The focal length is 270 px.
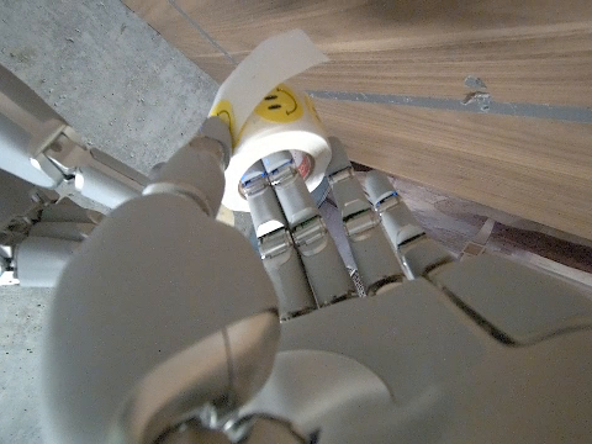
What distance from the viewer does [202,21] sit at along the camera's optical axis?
1.404ft

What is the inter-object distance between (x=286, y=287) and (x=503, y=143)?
0.298 m

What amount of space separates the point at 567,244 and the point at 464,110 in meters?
0.272

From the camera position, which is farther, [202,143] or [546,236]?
[546,236]

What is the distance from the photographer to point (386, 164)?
55.9 cm

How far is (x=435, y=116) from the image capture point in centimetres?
31.5

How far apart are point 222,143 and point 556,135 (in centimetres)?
28.3

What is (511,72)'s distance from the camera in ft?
0.689

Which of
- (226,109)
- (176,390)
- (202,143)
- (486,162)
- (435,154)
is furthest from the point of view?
(435,154)

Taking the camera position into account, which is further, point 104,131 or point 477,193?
point 104,131

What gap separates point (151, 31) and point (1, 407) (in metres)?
0.911

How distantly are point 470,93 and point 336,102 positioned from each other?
0.208 meters

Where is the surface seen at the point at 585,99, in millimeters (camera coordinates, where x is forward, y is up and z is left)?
(197, 79, -202)

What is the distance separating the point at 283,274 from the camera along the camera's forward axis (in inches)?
4.72

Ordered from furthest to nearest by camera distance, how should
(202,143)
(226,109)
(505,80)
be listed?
1. (505,80)
2. (226,109)
3. (202,143)

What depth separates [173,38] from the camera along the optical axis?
59.2 cm

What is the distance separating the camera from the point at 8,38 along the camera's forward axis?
48.7 centimetres

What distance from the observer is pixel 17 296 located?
611 millimetres

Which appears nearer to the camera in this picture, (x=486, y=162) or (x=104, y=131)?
(x=486, y=162)

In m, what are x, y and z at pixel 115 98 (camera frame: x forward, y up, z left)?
(0.603, 0.249, 0.396)

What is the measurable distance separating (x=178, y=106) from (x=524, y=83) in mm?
682

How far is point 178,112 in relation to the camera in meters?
0.687

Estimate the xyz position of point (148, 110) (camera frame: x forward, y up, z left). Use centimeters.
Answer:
(64.7, 24.0, 34.7)
